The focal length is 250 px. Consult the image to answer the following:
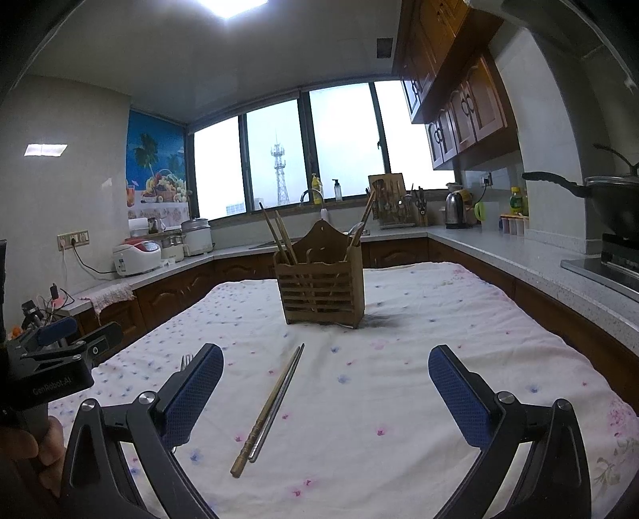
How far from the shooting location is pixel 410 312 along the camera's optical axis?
429mm

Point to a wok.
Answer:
(611, 200)

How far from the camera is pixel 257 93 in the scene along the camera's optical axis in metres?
1.962

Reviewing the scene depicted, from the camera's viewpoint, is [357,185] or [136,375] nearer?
[136,375]

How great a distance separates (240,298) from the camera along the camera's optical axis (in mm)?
635

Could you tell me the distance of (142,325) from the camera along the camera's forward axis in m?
0.957

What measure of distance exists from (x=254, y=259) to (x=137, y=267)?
789 mm

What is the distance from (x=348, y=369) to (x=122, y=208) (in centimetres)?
199.7

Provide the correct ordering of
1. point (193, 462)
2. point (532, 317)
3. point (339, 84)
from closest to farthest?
1. point (193, 462)
2. point (532, 317)
3. point (339, 84)

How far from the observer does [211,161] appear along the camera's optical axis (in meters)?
2.316

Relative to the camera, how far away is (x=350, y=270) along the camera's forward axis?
0.392m

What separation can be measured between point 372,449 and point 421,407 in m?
0.069

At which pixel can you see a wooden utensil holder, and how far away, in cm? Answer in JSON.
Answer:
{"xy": [320, 288], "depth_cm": 41.8}

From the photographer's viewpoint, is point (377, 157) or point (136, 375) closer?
point (136, 375)

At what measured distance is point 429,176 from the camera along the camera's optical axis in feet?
6.540

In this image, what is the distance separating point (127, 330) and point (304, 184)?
1925 mm

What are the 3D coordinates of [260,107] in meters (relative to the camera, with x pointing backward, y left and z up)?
(-2.100, 0.656, 1.738)

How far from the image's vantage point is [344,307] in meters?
0.410

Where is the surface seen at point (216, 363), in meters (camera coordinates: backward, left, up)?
(-0.095, 0.047, -0.039)
